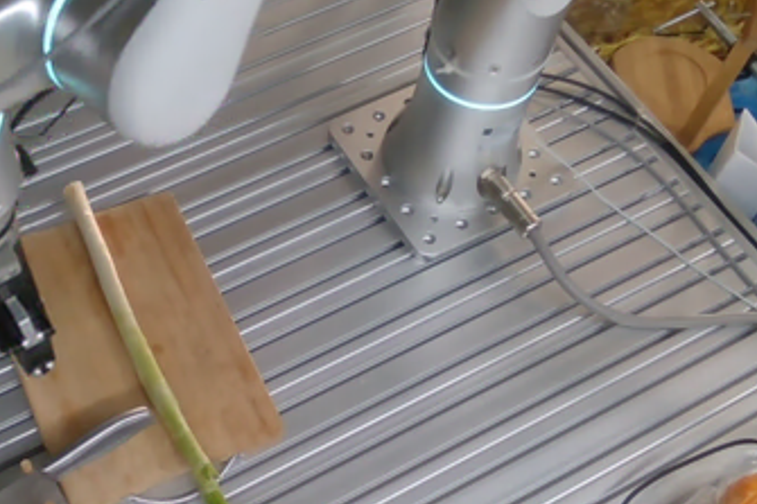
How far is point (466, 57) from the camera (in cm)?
104.1
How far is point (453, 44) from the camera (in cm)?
104.3
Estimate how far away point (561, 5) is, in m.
0.987
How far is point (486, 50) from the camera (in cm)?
102.2
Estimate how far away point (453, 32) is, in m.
1.035
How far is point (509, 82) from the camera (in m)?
1.057
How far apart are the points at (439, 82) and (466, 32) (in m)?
0.081
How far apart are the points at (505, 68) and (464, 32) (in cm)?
5.7
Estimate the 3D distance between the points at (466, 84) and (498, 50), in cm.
5.8
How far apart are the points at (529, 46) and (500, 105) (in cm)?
8.2
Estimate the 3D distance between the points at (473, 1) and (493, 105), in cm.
12.8
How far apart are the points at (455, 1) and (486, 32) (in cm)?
4.6
